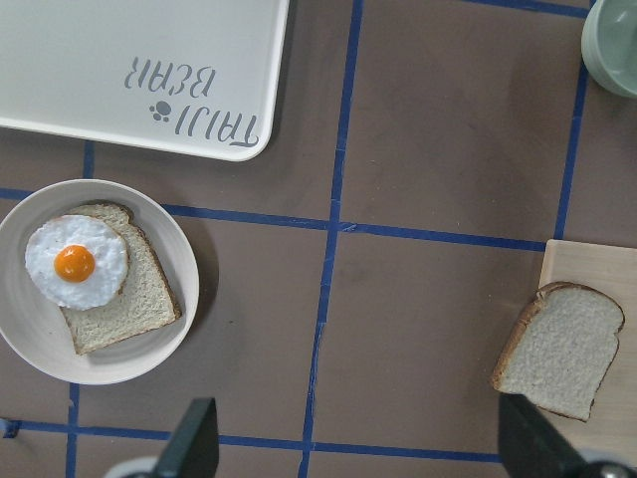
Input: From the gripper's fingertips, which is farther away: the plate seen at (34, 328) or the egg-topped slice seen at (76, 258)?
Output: plate
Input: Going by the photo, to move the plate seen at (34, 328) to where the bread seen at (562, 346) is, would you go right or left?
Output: right
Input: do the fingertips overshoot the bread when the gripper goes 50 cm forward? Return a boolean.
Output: true
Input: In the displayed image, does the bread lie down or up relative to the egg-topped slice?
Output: down
